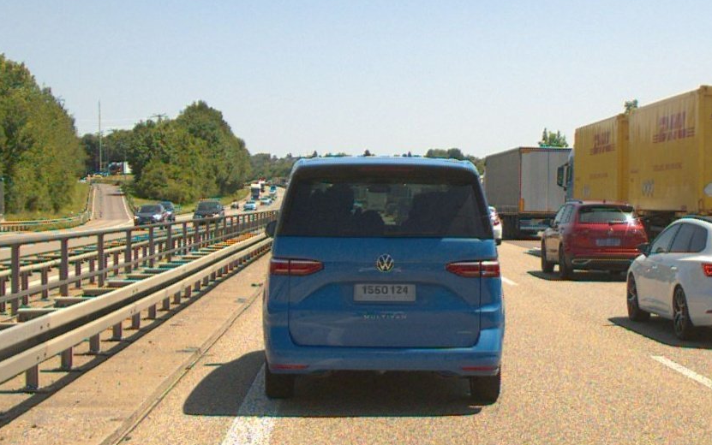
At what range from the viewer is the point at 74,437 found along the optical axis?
342 inches

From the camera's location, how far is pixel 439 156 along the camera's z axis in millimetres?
10694

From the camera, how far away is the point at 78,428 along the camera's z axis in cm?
900

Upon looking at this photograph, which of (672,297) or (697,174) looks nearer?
(672,297)

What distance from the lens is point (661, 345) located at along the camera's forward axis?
15451 millimetres

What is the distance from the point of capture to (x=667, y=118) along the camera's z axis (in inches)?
1301

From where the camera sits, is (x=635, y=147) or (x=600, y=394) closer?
(x=600, y=394)

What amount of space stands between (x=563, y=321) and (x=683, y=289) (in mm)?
2045

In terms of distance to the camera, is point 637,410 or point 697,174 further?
point 697,174

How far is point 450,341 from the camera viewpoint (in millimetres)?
10320

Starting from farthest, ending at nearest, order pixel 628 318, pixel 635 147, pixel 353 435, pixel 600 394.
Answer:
pixel 635 147 > pixel 628 318 > pixel 600 394 > pixel 353 435

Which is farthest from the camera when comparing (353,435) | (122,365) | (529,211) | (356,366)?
(529,211)

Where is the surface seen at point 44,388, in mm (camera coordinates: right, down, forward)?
(-2394, 1223, 10701)

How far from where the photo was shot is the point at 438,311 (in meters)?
10.3

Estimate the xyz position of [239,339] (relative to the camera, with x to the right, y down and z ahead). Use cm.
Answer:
(-132, 126, 1573)

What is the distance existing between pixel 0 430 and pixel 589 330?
9.56 meters

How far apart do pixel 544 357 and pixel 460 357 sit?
161 inches

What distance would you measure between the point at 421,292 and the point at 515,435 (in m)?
1.43

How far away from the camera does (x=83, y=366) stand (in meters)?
12.2

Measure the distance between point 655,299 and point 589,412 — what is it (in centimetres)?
764

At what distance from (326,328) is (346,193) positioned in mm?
1647

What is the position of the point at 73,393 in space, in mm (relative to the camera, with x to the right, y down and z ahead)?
(-2178, 1253, 10725)

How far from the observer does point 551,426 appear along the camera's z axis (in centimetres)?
962
